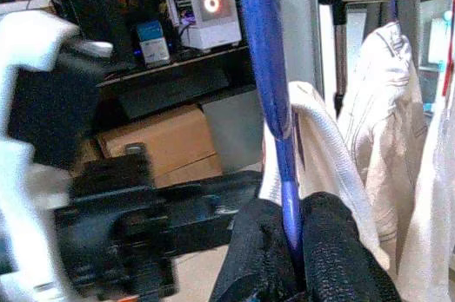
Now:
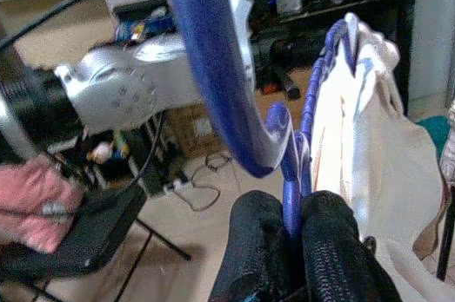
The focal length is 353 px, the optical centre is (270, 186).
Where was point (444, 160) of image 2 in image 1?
hidden
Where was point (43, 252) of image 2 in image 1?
out of view
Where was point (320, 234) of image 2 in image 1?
on the gripper
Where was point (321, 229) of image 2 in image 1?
on the gripper
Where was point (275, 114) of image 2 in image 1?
moved
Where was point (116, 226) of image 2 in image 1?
out of view
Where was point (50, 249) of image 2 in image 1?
out of view
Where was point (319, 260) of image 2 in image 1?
on the gripper
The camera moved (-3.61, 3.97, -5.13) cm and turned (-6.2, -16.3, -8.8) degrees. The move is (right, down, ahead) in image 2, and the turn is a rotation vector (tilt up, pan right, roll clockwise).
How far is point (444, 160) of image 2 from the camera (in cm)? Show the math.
Match in image 1: hidden, so can't triangulate
Depth ≈ 60.1 cm
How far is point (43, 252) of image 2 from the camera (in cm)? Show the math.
Match in image 1: out of view, so can't triangulate
Depth ≈ 95.2 cm
